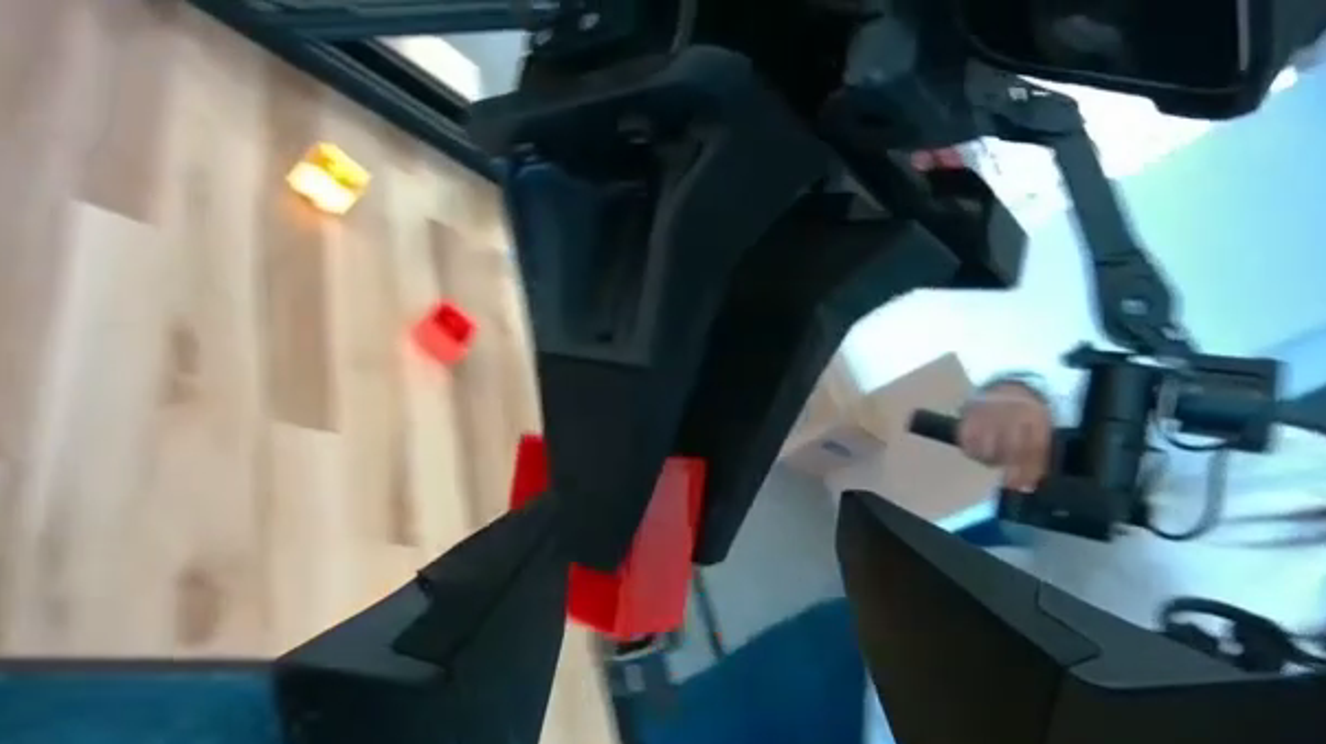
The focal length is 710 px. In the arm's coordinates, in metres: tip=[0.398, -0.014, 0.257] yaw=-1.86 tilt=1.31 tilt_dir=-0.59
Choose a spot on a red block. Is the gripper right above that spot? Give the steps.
Red block: pixel (642, 556)
Going straight down, the gripper lands at: (635, 569)
Error right in the image ≈ 0.001 m
Error up in the image ≈ 0.002 m
Image right, in the arm's axes = (cos(yaw), sin(yaw)) = (cos(-1.86), sin(-1.86)) = (-0.285, -0.958)
Image up, in the arm's axes = (-sin(yaw), cos(yaw)) = (0.958, -0.285)
Move = error right × image right + error up × image up = 0.001 × (-0.285, -0.958) + 0.002 × (0.958, -0.285) = (0.002, -0.002) m
New position = tip + move = (0.398, -0.014) + (0.002, -0.002) = (0.400, -0.016) m
Distance to move = √(0.002² + (-0.002)²) = 0.003 m
Lined up (within 0.02 m)? 0.003 < 0.02, so yes
